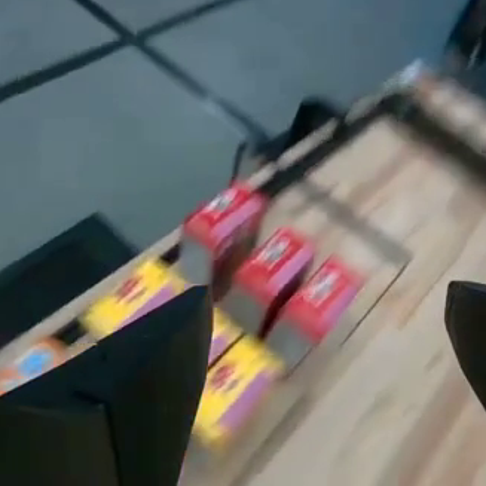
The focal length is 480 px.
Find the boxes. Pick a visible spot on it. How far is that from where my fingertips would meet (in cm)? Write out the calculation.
Where the fingertips would meet: pixel (328, 307), depth ≈ 11.0 cm
Boxes: pixel (280, 272), depth ≈ 40.8 cm
Forward = object depth - fingertip depth = 40.8 - 11.0 = 29.8 cm
Right of the fingertips ≈ -1.3 cm
Down from the fingertips ≈ 2.3 cm
Straight-line distance = sqrt(forward^2 + right^2 + down^2) = sqrt(29.8^2 + (-1.3)^2 + 2.3^2) = 29.9 cm
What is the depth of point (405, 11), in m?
2.765
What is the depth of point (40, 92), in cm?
181.1
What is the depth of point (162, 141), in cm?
179.3
